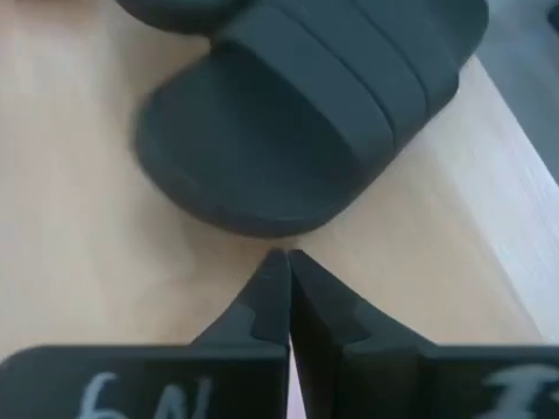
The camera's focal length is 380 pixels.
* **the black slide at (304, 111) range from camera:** 0.159m
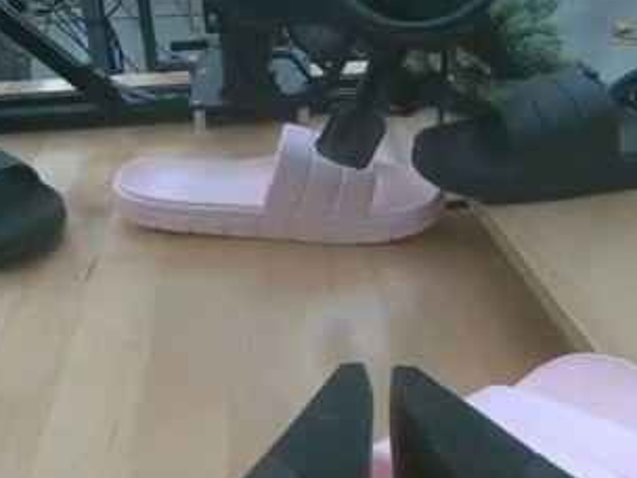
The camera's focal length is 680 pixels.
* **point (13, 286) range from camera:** 0.466m
